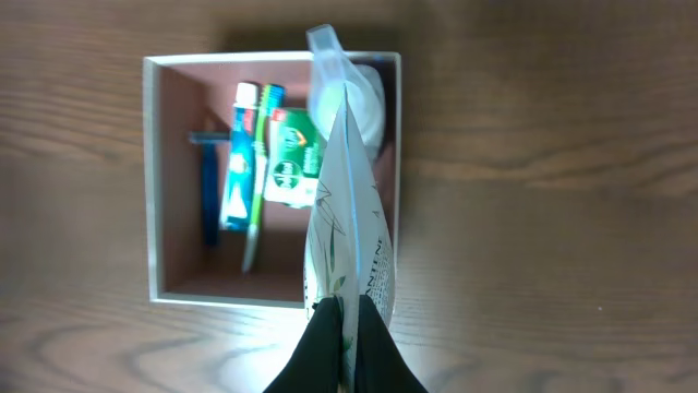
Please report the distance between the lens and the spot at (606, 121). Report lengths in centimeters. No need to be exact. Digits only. 32
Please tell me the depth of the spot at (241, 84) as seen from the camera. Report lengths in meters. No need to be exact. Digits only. 0.33
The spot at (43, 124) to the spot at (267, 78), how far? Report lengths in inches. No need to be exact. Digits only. 10
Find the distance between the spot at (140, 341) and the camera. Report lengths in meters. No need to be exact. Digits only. 0.38
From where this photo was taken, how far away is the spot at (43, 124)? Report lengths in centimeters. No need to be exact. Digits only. 37
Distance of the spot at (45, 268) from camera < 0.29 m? No
